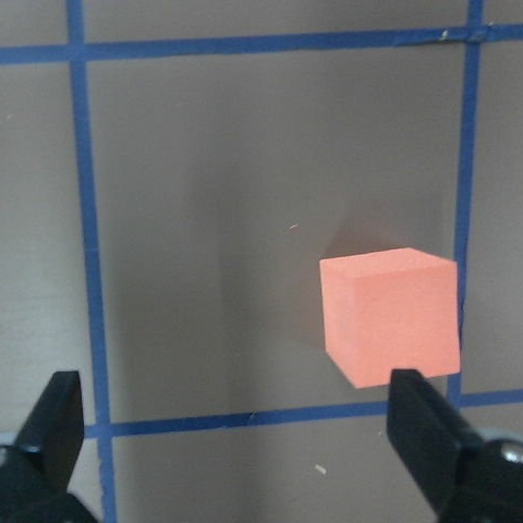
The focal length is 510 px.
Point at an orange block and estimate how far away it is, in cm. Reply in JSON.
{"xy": [388, 300], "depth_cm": 27.7}
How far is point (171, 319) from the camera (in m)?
0.334
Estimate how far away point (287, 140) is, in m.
0.318
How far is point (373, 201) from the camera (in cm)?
32.7
